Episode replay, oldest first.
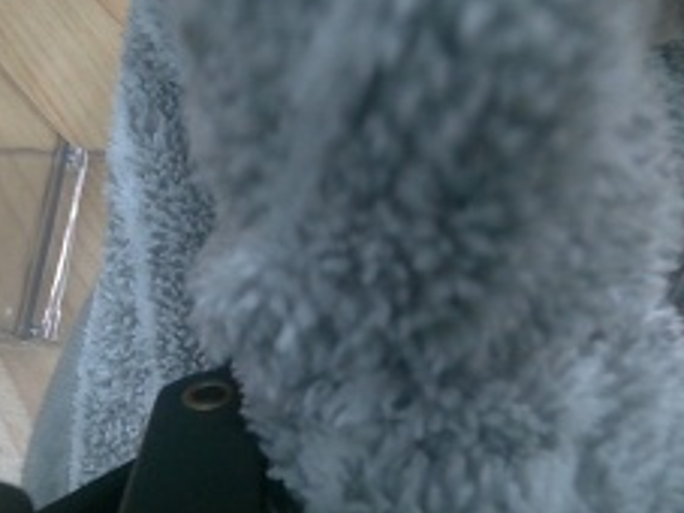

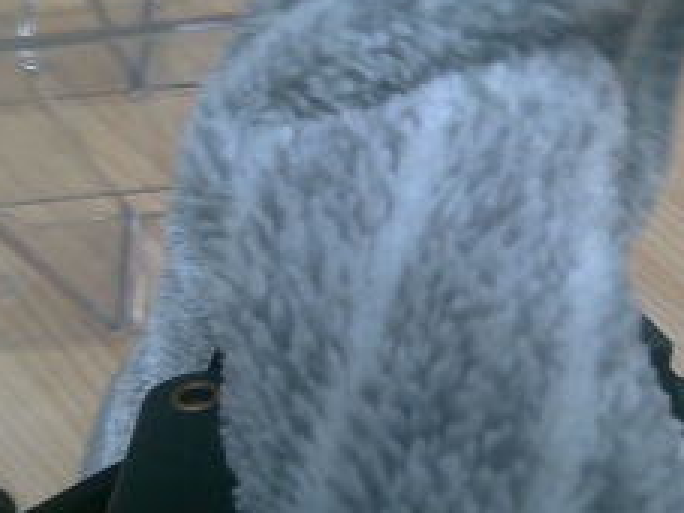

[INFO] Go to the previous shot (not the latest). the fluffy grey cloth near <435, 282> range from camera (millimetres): 62
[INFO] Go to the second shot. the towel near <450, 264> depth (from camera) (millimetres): 63
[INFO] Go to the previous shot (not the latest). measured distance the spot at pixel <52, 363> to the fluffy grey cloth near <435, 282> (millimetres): 111
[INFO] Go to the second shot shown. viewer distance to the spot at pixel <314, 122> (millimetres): 73
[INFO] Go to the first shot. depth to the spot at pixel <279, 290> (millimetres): 69
